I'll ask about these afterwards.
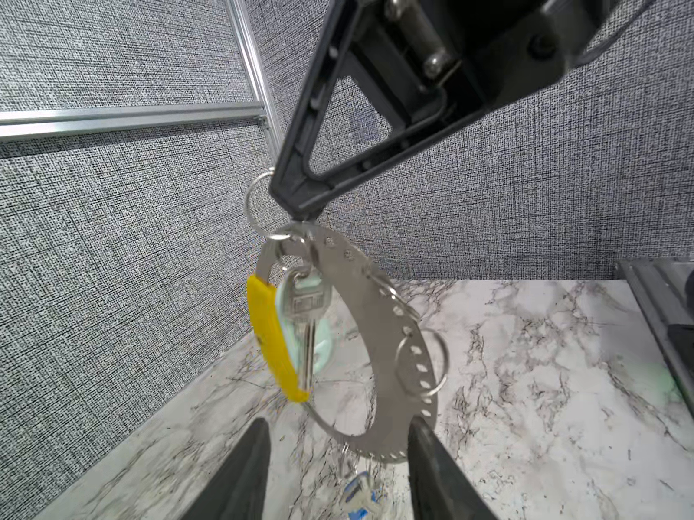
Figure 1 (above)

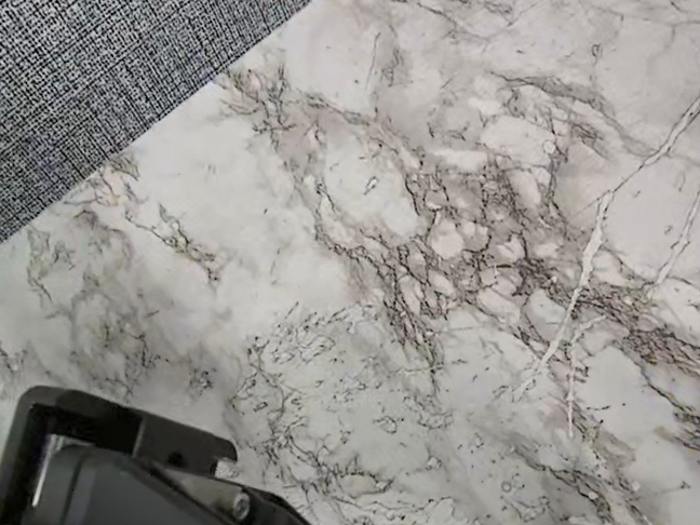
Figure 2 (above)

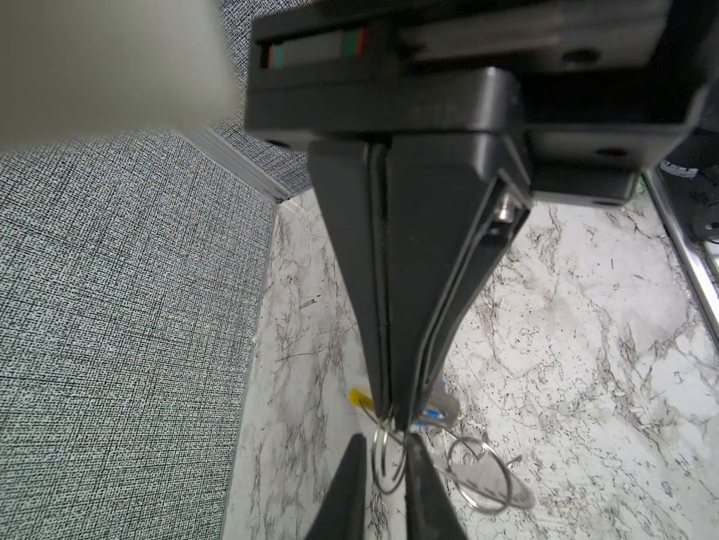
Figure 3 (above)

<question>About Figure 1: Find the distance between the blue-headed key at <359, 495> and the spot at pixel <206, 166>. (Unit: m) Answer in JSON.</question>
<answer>{"answer_m": 0.663}</answer>
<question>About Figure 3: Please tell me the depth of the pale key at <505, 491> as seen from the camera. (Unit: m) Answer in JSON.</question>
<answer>{"answer_m": 0.317}</answer>
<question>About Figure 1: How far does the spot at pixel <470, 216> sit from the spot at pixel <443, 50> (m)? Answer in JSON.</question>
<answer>{"answer_m": 0.620}</answer>
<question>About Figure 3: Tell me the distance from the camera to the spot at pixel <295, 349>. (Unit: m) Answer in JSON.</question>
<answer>{"answer_m": 0.593}</answer>
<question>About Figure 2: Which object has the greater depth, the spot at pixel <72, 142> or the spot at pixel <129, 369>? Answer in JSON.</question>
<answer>{"answer": "spot at pixel <72, 142>"}</answer>
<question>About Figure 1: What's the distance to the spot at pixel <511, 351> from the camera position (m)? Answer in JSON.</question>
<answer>{"answer_m": 0.438}</answer>
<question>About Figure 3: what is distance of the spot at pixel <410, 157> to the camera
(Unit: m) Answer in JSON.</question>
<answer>{"answer_m": 0.060}</answer>
